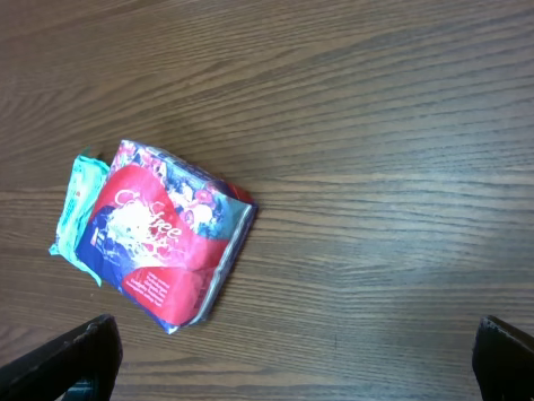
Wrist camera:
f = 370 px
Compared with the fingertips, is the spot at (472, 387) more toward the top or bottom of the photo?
bottom
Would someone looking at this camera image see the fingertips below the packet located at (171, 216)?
yes
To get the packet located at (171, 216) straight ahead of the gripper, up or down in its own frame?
down
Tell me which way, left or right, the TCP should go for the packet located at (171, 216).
left
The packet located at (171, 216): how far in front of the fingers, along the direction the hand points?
7.4 inches
